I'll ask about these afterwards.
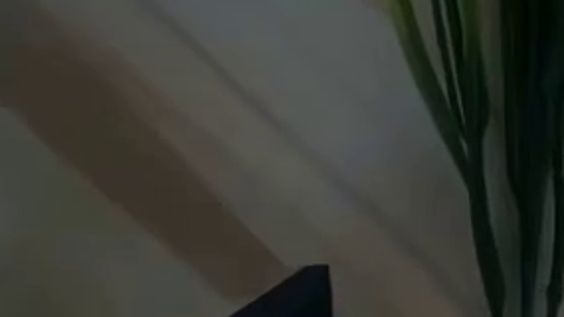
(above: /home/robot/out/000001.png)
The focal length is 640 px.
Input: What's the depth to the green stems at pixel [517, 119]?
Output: 147 millimetres
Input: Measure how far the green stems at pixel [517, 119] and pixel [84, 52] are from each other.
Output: 119 millimetres
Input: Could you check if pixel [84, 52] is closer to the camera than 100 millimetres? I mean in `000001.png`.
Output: no
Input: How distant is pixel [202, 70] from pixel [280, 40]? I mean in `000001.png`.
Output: 23 millimetres
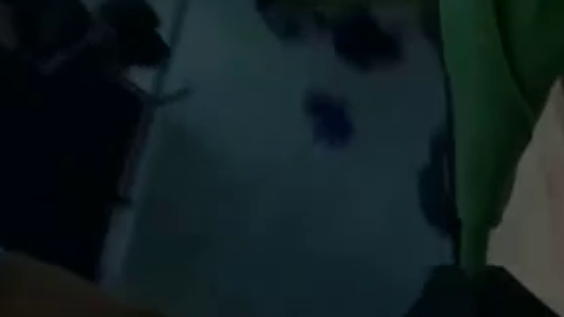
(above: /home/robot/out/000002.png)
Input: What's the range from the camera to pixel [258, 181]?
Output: 2158 millimetres
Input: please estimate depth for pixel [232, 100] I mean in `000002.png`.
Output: 2525 millimetres
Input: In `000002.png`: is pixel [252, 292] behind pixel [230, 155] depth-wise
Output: no
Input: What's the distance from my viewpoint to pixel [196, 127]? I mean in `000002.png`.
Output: 2599 millimetres
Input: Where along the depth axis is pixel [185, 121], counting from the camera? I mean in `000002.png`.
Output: 2686 millimetres
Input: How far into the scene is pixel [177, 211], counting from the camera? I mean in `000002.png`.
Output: 2390 millimetres
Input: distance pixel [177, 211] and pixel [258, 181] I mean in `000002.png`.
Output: 388 millimetres
